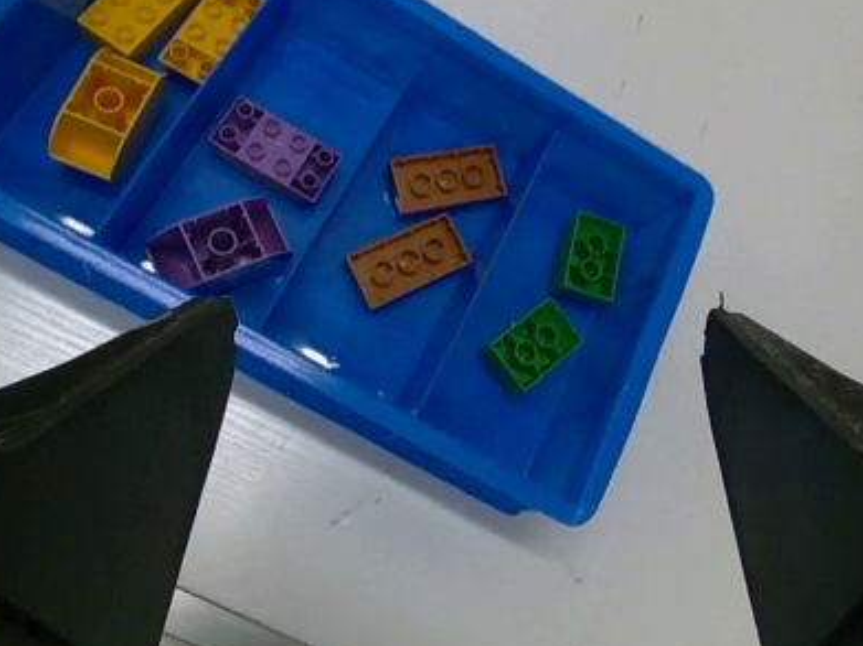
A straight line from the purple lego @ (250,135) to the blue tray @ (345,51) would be 8cm long.
